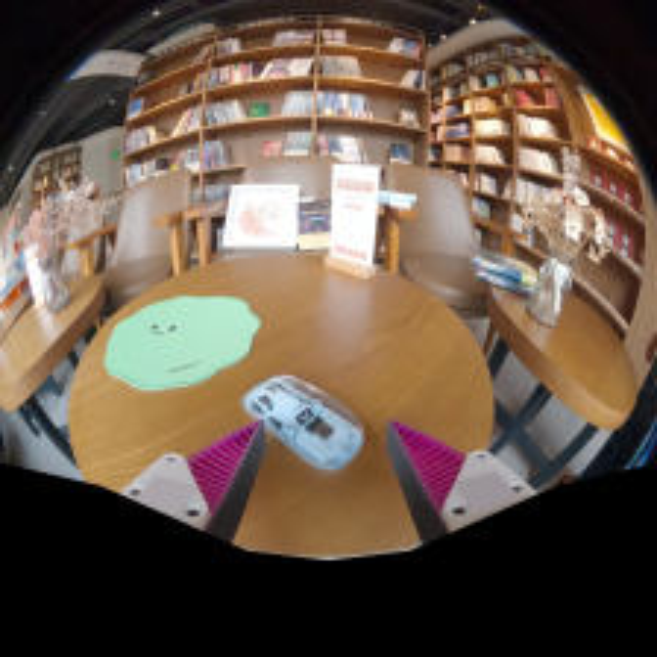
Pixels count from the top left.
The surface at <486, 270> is 29 millimeters above the table.
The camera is 195 millimeters above the table.
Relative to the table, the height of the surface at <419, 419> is 0 millimeters.
